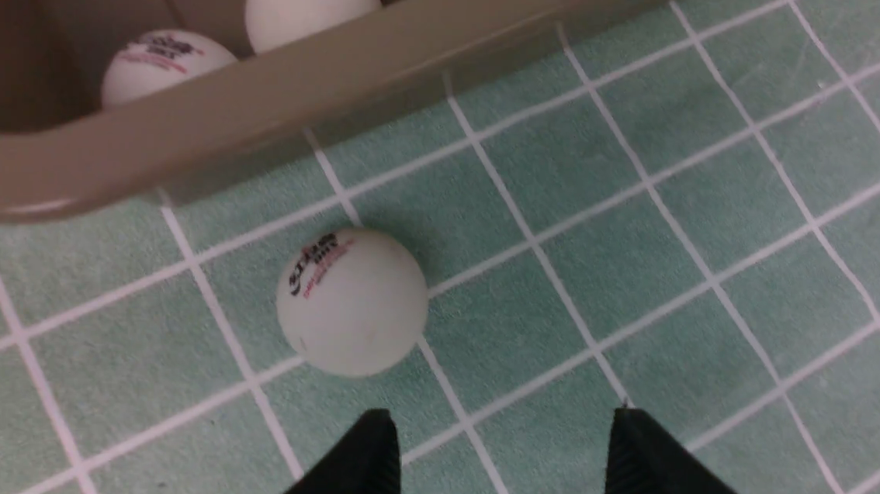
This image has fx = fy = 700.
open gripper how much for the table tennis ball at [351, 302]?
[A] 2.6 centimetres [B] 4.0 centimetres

B

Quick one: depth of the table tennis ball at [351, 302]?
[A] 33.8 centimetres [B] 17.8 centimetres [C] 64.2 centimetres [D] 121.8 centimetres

B

